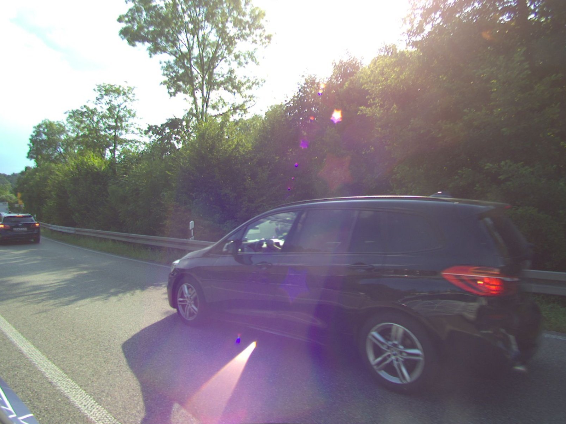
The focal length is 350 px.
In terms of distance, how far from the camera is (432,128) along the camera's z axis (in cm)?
891

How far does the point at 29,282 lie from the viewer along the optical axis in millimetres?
7661

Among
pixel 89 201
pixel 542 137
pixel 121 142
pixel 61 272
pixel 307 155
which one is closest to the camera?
pixel 542 137

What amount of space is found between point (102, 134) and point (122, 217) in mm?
32420

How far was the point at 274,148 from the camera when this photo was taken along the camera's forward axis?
49.2ft

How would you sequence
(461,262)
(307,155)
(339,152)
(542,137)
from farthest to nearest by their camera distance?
(307,155) → (339,152) → (542,137) → (461,262)

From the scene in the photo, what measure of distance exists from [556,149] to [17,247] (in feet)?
66.0

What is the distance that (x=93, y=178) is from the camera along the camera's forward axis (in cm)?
2014

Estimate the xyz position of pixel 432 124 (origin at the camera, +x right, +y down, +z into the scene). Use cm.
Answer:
(330, -189, 785)

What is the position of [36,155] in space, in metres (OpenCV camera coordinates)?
(-34.10, -7.61, 48.18)

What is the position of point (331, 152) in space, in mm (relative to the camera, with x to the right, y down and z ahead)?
(1737, -2073, 12713)

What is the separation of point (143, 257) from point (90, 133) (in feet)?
104

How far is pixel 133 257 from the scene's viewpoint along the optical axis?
12173 millimetres

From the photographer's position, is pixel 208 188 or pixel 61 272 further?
pixel 208 188

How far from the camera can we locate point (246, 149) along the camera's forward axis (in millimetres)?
12319

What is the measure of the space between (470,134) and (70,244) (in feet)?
59.9

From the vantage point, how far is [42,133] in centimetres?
4773

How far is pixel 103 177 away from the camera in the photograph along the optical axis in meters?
21.1

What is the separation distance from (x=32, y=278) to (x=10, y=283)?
622 millimetres

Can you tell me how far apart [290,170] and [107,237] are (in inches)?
333

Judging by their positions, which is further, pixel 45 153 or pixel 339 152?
pixel 45 153

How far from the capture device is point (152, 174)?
14895 millimetres

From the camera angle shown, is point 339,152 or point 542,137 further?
point 339,152
